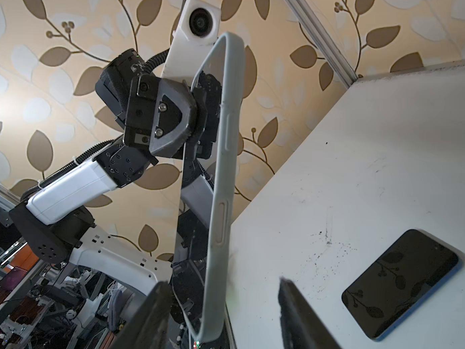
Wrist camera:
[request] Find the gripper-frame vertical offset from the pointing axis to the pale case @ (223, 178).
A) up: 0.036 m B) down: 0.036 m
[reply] A
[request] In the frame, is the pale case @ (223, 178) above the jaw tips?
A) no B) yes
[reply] B
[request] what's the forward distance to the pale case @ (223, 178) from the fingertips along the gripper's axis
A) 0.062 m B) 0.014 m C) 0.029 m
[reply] C
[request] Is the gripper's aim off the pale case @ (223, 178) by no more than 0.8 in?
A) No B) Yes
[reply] A
